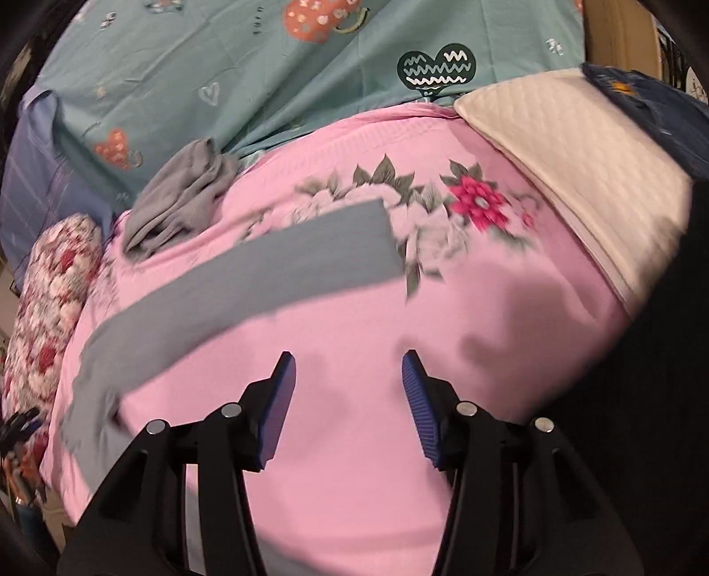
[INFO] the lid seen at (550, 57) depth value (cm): Lid not found.
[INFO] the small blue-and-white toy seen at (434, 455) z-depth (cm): Can't see any small blue-and-white toy.
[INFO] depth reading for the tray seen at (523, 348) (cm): No tray in view.
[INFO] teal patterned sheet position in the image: (265, 66)
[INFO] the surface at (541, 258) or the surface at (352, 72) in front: surface at (541, 258)
